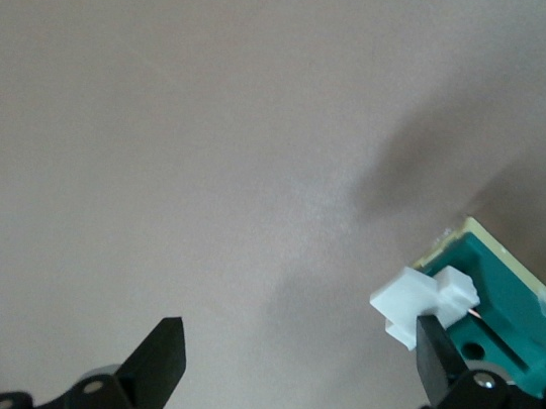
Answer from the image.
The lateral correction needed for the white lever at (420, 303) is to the right.
